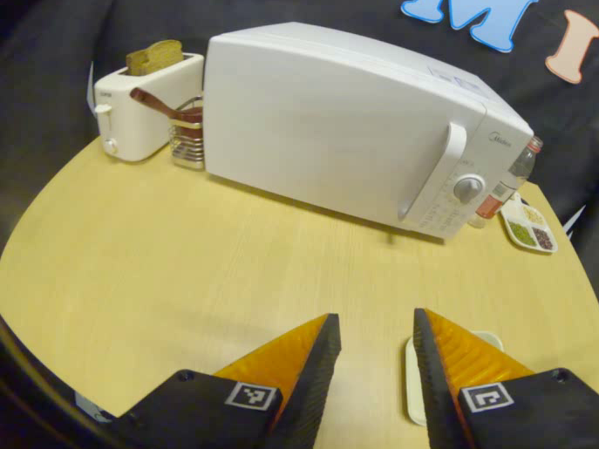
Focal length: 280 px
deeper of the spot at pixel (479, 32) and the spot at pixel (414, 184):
the spot at pixel (479, 32)
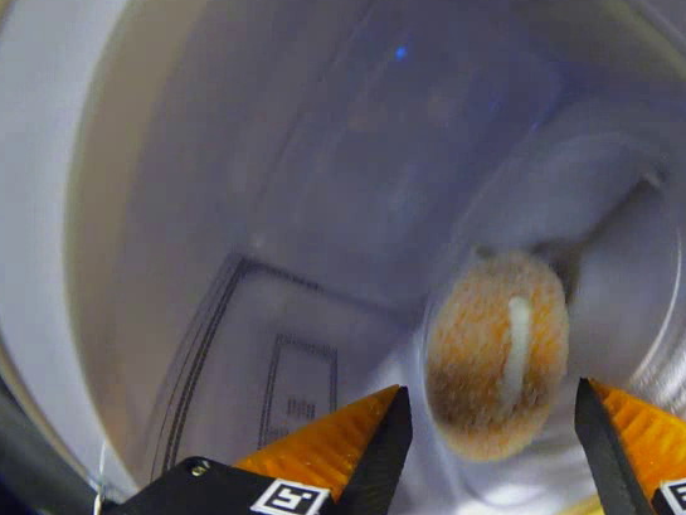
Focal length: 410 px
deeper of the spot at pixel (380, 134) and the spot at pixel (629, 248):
the spot at pixel (380, 134)
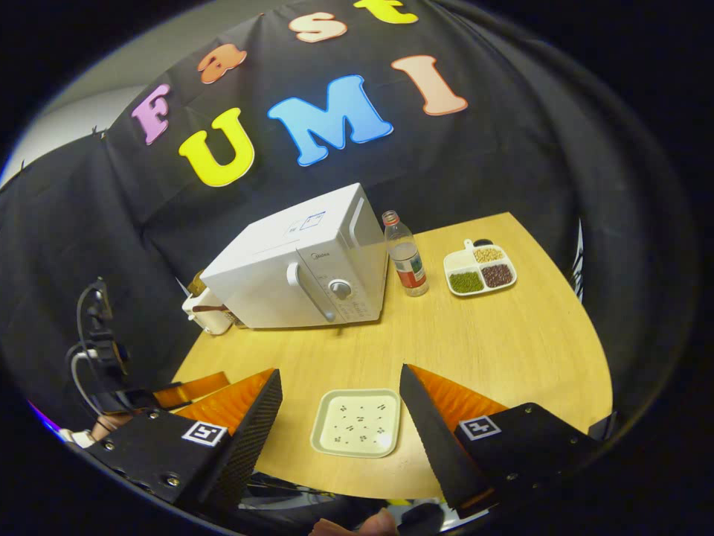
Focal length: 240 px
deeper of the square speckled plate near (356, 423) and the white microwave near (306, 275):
the white microwave
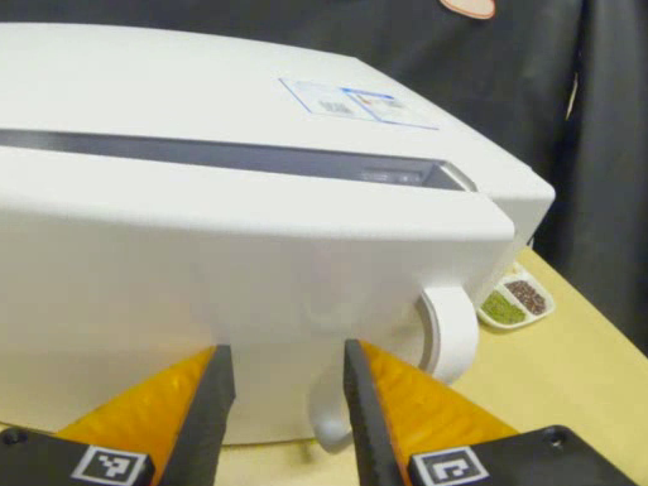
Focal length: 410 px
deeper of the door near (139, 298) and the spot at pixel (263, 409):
the spot at pixel (263, 409)
